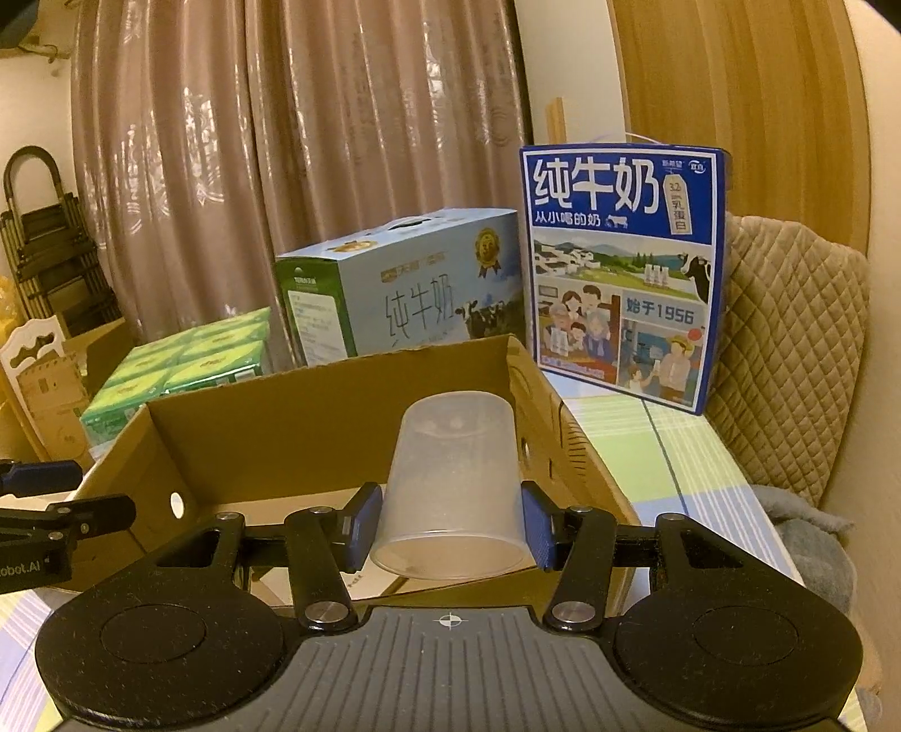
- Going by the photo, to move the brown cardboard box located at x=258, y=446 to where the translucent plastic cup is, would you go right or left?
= right
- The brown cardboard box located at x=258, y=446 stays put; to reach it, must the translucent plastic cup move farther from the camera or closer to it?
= farther
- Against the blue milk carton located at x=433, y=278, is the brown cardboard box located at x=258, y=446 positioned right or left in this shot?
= left
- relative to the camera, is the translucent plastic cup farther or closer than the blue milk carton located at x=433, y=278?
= closer
